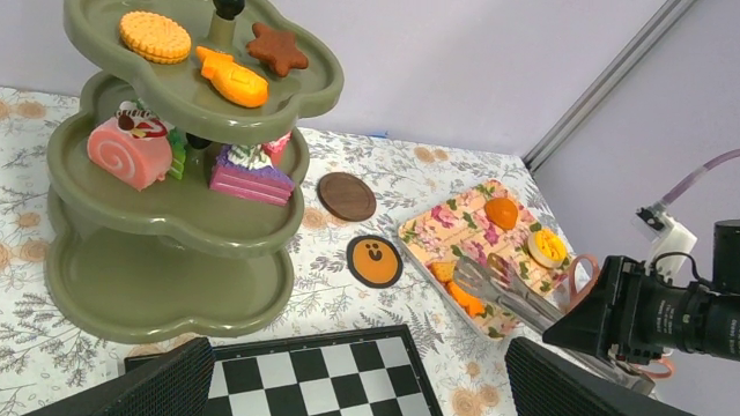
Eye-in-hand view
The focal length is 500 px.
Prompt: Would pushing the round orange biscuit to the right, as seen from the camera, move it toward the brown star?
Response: yes

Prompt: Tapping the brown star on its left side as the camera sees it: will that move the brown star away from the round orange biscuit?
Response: yes

